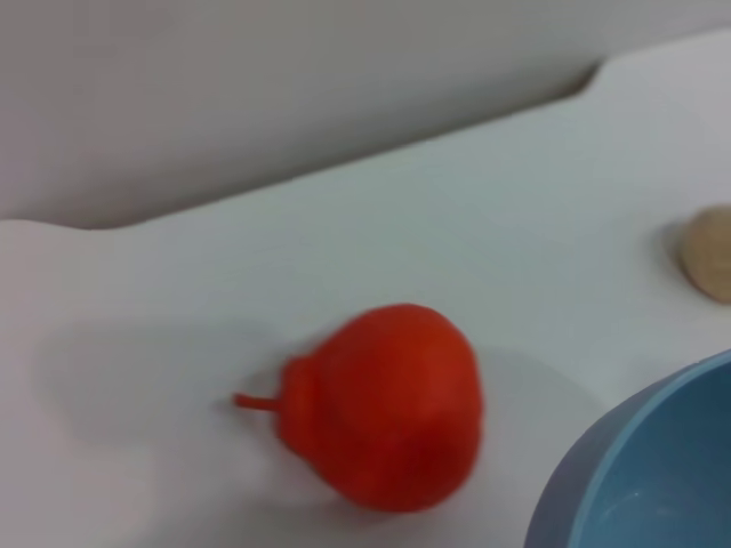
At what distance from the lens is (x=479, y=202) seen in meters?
0.39

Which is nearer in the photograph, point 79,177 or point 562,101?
point 79,177

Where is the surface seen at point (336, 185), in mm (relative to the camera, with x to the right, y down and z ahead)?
(-12, -50, 377)

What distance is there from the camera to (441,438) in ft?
0.86

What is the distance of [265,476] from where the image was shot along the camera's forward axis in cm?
29.1

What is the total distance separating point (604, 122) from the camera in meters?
0.45

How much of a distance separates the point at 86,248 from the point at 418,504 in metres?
0.19

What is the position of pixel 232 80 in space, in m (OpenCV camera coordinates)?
(-0.057, -0.090, 0.319)

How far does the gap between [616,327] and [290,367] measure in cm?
18.1

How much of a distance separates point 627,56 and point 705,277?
0.608 feet

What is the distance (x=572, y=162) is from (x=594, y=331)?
0.12 m

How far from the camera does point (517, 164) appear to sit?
41.3 centimetres

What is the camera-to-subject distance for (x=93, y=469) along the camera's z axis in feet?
0.92

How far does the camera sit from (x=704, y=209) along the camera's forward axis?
1.276 feet

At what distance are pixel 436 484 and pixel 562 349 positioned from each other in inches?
4.80

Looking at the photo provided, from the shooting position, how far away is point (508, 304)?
36.1 centimetres

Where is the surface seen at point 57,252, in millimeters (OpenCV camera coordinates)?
(-138, -11, 323)

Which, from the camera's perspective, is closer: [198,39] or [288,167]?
[198,39]

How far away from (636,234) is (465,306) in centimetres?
12.3

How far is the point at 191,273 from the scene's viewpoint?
33.2cm

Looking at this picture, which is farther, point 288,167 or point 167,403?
point 288,167
